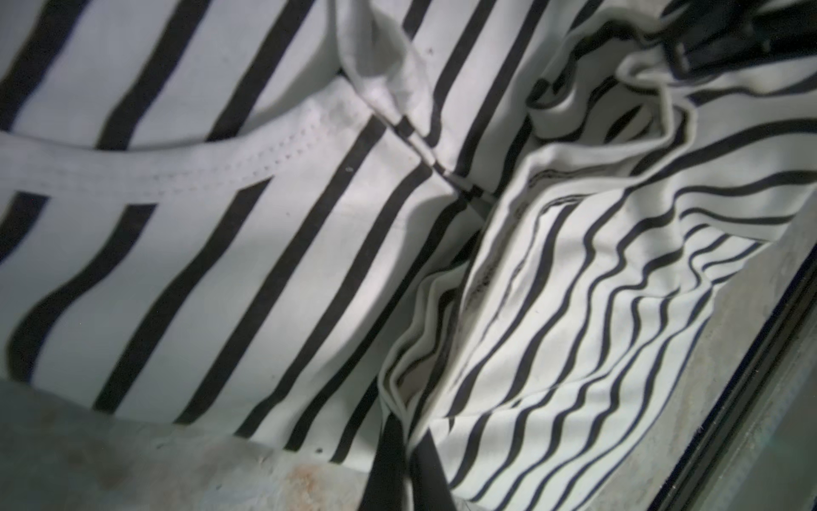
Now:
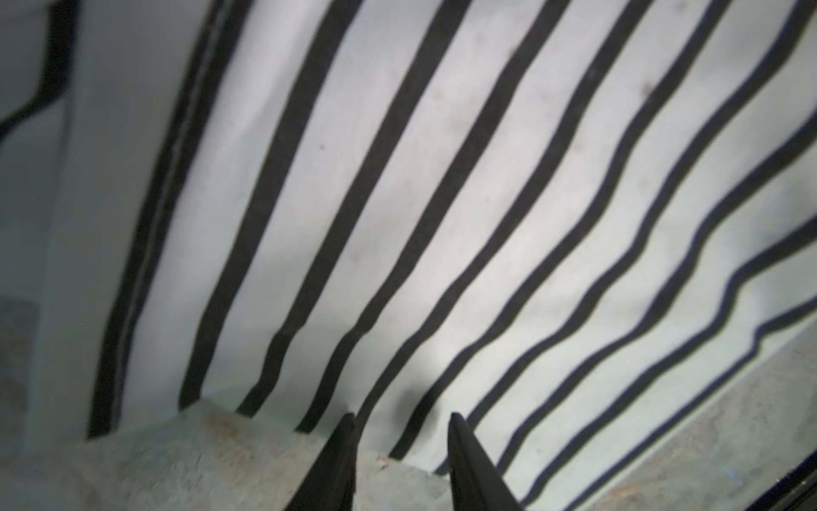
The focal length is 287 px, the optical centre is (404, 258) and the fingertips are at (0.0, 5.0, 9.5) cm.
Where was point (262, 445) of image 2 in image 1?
[331, 495]
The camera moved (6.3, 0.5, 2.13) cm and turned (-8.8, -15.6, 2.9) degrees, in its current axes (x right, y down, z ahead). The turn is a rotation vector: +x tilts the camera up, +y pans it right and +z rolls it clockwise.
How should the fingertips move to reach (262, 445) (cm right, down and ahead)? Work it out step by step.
Match in image 1: (331, 495)
Lens distortion: small
Without the rotation = (331, 495) rotated by (8.8, 15.6, -2.9) degrees = (423, 425)
Parallax in x = 423 - 262 = 161 px
Pixels from centre = 423 - 404 = 19 px
Depth = (focal length × move right - pixels from centre × move ahead) / parallax = (287 × 6.3 - 19 × 2.13) / 161 = (1808.1 - 40.47) / 161 = 1767.63 / 161 = 11.0 cm
Right of the camera ≈ -5.5 cm
Down from the camera ≈ 6.7 cm
Offset = (right, down, depth) - fingertips = (-5.5, 6.7, 11.0) - (0.0, 5.0, 9.5) = (-5.5, 1.7, 1.5) cm
If I closed now, would that point be between the fingertips? no
